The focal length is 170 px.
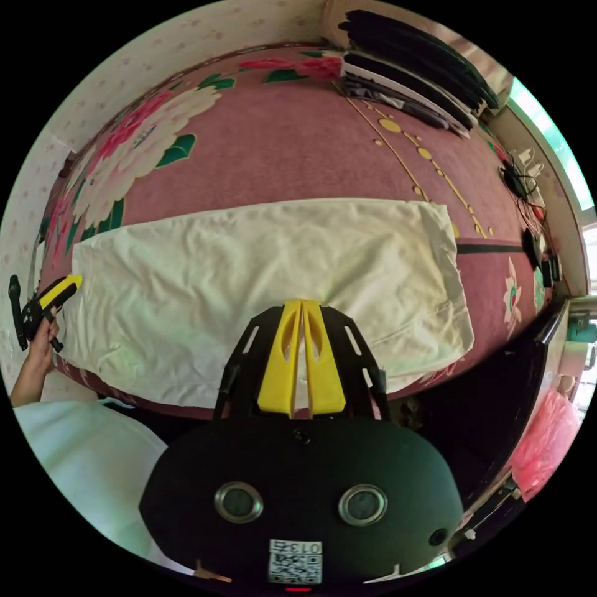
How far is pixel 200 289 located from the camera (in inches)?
9.80

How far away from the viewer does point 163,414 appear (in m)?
0.281

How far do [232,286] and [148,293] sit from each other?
0.175 m

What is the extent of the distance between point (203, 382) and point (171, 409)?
15.7 cm

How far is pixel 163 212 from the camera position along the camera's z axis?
0.266 m

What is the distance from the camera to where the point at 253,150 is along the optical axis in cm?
27.2

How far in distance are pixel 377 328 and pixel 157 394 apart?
400 millimetres

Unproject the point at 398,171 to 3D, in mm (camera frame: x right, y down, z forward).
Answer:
(207, -283, 269)

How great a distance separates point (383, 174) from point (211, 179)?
0.345 meters

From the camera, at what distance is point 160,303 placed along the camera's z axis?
24.8cm

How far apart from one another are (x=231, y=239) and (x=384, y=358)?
0.296 m

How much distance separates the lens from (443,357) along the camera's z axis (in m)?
0.235

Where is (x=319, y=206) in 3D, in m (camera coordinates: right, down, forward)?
(0.029, -0.150, 0.241)

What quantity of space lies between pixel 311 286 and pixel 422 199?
302 millimetres

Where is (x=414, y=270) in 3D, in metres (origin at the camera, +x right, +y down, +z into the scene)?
(0.184, -0.057, 0.245)

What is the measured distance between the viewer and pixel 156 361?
24.5cm

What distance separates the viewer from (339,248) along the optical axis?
0.812 feet

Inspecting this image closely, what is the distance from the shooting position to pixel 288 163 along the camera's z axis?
10.60 inches
